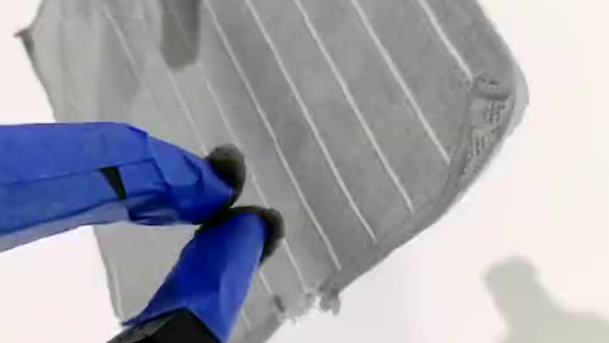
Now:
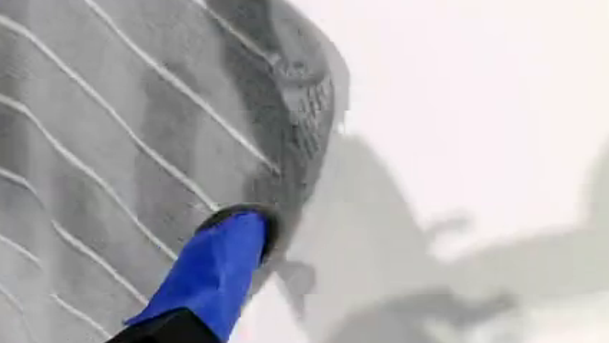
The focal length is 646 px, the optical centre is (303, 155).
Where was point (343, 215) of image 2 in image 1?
[492, 173]
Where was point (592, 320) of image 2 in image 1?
out of view
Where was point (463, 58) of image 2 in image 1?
out of view
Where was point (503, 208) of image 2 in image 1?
out of view
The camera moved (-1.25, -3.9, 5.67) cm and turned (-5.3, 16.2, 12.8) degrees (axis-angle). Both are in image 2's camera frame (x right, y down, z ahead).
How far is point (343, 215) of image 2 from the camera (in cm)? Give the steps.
In image 1: (492, 173)
Lens distortion: small
Without the rotation = (492, 173) rotated by (5.3, -16.2, -12.8) degrees = (299, 93)
Shift in y = 93 − 215 = -122 px
Pixels from centre = 93 − 155 = -62 px
Depth = (focal length × move down − pixels from centre × move ahead) / shift = (646 × (-3.9) − (-62) × 5.67) / (-122) = (-2519.4 − (-351.54)) / (-122) = -2167.86 / (-122) = 17.8 cm
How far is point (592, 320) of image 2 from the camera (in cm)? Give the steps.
In image 1: out of view, so can't triangulate
Estimated depth ≈ 15.4 cm
